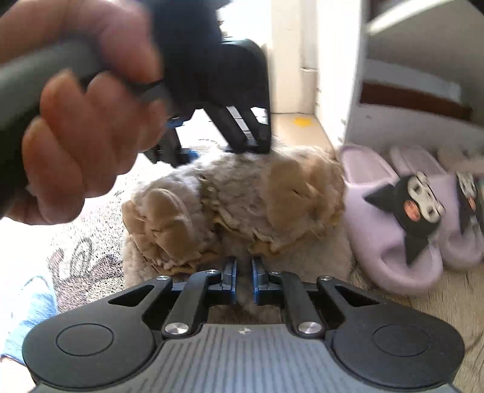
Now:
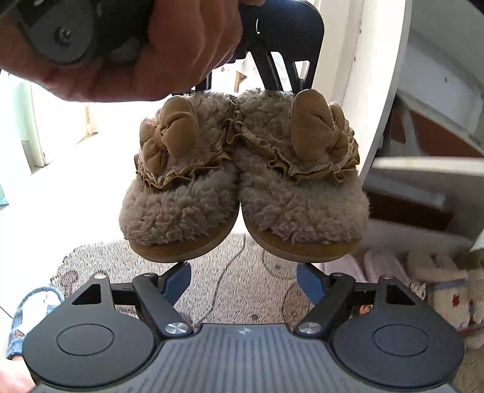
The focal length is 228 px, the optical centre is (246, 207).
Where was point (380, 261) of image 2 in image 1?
[410, 156]
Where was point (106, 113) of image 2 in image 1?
hidden
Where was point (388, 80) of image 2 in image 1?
out of view
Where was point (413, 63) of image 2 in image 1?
out of view
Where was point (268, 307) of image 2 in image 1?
hidden
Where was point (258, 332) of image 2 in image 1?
on the gripper
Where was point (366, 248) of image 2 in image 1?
[389, 144]
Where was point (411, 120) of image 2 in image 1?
out of view
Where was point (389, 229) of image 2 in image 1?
[411, 117]
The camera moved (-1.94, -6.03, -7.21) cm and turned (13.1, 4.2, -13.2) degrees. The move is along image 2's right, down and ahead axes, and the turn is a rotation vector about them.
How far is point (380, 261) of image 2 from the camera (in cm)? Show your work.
In image 1: (410, 156)
Lens distortion: too large to triangulate
Estimated depth ~ 38.7 cm
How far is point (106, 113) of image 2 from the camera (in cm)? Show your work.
In image 1: hidden, so can't triangulate
Estimated depth ~ 78.0 cm
